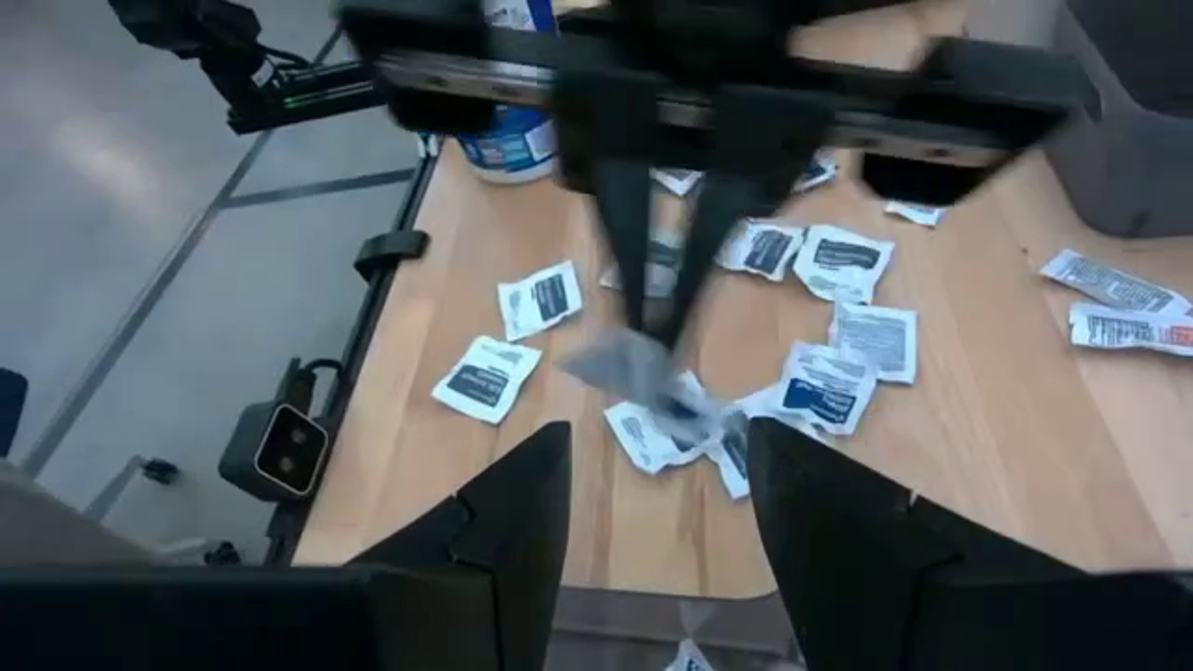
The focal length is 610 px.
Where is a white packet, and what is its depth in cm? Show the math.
Location: (478, 388)
Endpoints: (463, 413), (504, 344)
Size in the image = sqrt((504 - 463)^2 + (413 - 344)^2) = 80 px
True size ≈ 5.2 cm
Depth = focal length * true size / size in the image = 610 * 5.2 / 80 = 39.6 cm
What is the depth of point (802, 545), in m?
0.083
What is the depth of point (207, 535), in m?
1.301
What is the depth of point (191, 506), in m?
1.365
